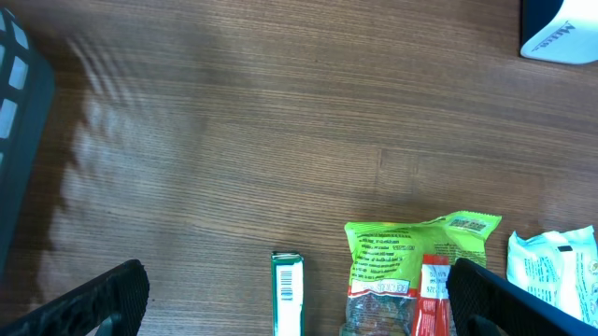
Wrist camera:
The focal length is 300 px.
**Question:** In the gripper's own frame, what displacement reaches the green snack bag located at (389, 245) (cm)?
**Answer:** Measured from the fingertips in the tool frame, the green snack bag located at (389, 245) lies 7.1 centimetres to the right, 8.8 centimetres down and 11.8 centimetres forward.

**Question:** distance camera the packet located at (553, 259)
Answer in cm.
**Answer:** The camera is 25.7 centimetres from the packet located at (553, 259).

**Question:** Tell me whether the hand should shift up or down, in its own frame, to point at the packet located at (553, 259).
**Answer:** In the end effector's frame, pointing straight at the packet located at (553, 259) requires the gripper to move down.

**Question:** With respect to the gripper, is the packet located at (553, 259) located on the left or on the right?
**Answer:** Right, I think.

